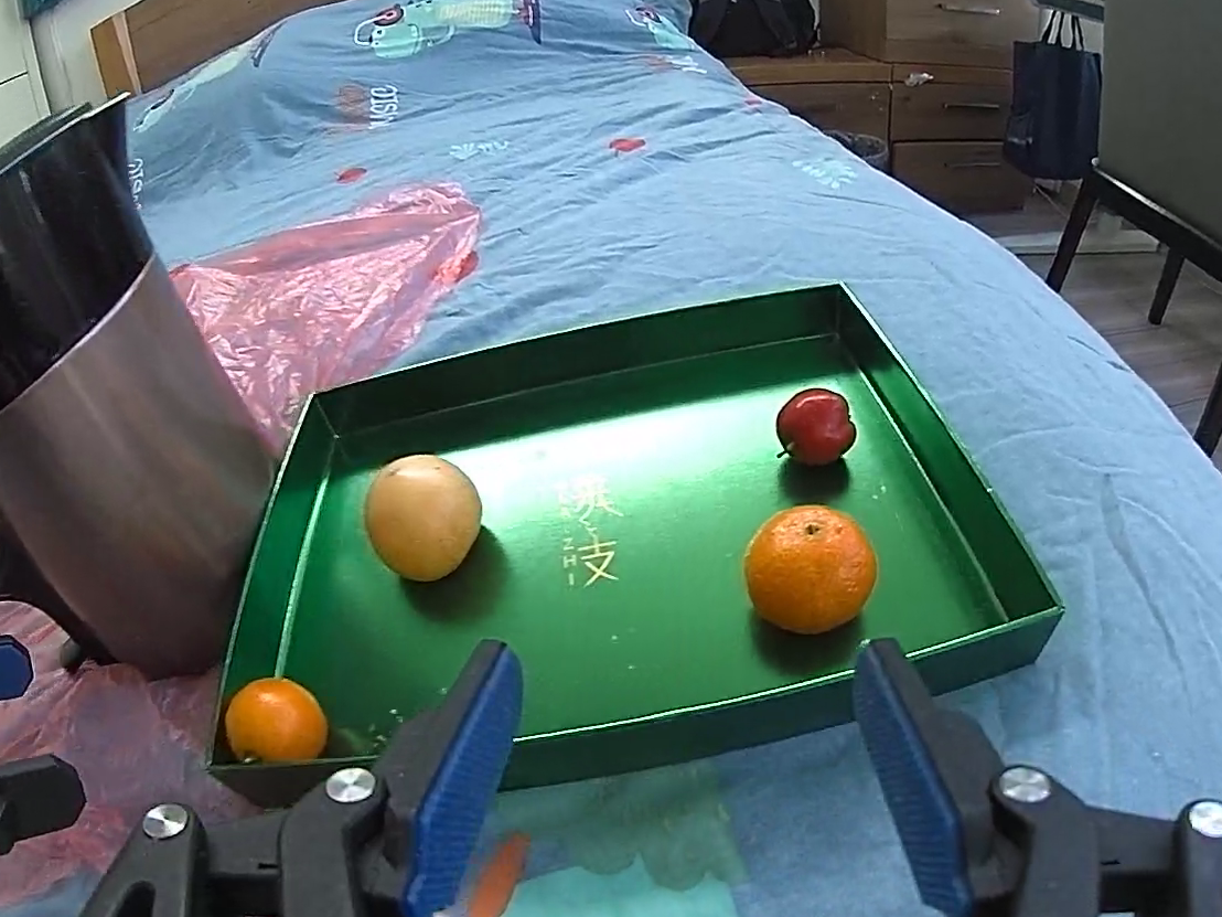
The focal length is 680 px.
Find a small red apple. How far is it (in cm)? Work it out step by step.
Location: (814, 428)
Endpoints: (803, 391), (826, 465)
Size in the image = sqrt((826 - 803)**2 + (465 - 391)**2) = 77 px
Actual size ~ 3.2 cm
Distance from the camera = focal length * actual size / size in the image = 680 * 3.2 / 77 = 28.3 cm
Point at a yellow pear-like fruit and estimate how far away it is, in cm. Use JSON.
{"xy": [421, 508], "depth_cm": 24.8}
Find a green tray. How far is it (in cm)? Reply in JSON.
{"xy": [618, 448], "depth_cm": 31.5}
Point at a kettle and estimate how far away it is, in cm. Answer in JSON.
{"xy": [109, 379], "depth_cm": 17.8}
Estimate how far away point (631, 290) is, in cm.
41.7
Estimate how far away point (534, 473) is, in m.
0.308
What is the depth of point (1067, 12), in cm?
95.3
